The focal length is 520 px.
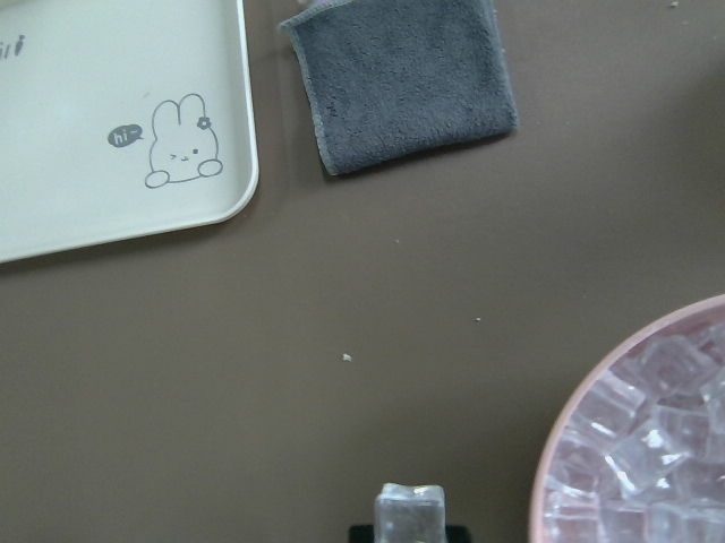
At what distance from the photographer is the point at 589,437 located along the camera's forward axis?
221 mm

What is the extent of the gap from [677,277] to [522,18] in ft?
0.594

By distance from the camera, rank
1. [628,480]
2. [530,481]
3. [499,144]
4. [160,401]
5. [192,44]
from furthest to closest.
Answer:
1. [192,44]
2. [160,401]
3. [499,144]
4. [530,481]
5. [628,480]

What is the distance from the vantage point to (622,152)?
30.3 cm

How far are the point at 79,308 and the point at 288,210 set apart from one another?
169 millimetres

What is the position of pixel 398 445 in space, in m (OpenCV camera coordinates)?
(0.020, 0.105, 0.313)

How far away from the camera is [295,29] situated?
35.2cm

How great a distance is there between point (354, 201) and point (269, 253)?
66 mm

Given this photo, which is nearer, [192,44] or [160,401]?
[160,401]

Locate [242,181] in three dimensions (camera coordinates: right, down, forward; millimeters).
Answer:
(-81, -59, 350)

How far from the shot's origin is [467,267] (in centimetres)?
31.6

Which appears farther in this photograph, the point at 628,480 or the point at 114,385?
the point at 114,385

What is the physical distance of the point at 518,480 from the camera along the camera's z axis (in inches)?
11.61

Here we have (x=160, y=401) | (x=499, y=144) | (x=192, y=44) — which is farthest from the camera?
(x=192, y=44)

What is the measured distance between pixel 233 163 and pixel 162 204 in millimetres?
59

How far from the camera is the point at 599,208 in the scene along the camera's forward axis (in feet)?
0.992

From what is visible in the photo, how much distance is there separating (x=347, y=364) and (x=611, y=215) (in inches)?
7.04

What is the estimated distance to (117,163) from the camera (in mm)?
380

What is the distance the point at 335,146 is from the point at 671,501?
254 mm

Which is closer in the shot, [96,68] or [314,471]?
[314,471]

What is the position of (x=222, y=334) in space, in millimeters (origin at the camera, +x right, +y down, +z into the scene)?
(-94, 43, 347)

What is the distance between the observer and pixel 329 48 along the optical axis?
13.54 inches

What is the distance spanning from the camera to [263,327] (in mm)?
341
